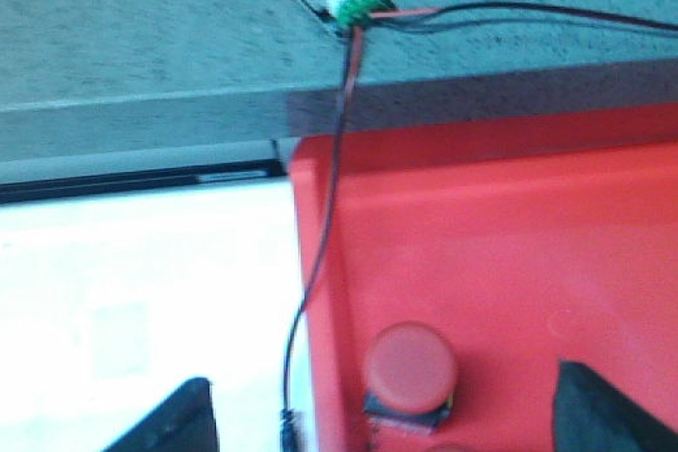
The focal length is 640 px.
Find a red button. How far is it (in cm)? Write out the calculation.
Pixel: (410, 362)
Edge pixels: (375, 342), (448, 397)
Span in the image = sqrt((448 - 375)**2 + (397 - 342)**2) = 91 px
Actual span ~ 3.6 cm
Distance = focal length * actual span / span in the image = 640 * 3.6 / 91 = 25.3 cm
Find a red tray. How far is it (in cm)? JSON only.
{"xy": [623, 240], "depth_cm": 37.0}
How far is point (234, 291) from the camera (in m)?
0.354
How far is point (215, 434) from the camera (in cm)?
11.0
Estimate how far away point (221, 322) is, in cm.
34.7
